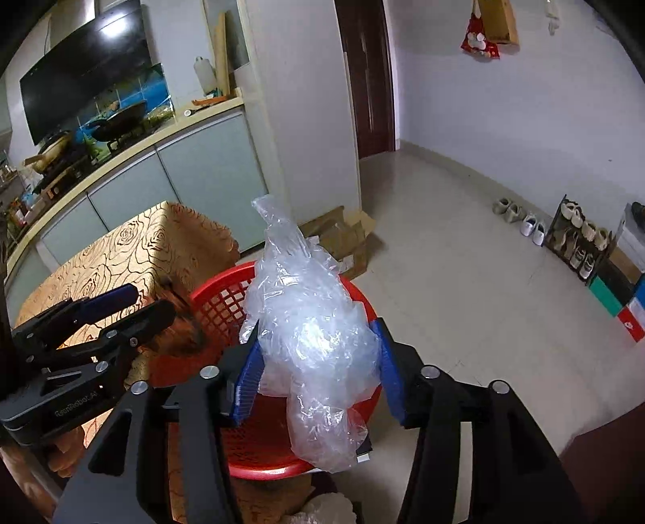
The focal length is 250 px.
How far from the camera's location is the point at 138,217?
0.39 metres

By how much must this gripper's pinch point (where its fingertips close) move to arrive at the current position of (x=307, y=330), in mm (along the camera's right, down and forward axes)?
(-7, -7, -21)

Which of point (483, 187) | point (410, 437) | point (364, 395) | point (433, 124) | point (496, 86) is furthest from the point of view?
point (433, 124)

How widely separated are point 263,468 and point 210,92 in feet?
4.99

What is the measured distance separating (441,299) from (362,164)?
134.8cm

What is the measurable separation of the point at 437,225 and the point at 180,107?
5.307 feet

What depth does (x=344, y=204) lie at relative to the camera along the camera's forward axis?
1.03 metres

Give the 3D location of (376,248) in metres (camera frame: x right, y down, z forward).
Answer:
(0.275, -0.081, 1.196)

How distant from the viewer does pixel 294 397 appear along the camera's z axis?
4.20 inches

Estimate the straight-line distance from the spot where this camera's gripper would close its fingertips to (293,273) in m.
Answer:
0.04

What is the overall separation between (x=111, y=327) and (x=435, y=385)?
148mm

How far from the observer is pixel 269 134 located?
2.349 ft

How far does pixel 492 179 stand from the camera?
4.495ft

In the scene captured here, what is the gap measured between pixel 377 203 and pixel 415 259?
504 millimetres

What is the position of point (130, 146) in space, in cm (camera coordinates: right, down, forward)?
(-76.9, -48.1, 69.6)

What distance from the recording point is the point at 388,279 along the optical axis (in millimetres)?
1057

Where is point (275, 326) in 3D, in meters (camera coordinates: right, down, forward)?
(-0.021, 0.028, 0.111)

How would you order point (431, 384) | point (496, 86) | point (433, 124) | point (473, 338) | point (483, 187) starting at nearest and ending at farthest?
point (431, 384)
point (473, 338)
point (496, 86)
point (483, 187)
point (433, 124)

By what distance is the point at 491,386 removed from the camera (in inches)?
2.44

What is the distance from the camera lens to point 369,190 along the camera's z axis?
1581mm

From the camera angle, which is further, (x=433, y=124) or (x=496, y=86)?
(x=433, y=124)

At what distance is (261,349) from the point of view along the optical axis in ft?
0.35

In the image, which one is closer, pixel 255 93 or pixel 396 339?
pixel 255 93

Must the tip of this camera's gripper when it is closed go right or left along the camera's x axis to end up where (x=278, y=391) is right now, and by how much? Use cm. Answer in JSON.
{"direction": "left", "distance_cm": 2.2}

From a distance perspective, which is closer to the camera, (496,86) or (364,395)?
(364,395)

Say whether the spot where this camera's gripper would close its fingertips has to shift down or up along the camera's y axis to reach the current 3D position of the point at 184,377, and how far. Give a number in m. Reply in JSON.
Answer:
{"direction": "down", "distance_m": 0.074}

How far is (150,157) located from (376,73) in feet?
5.69
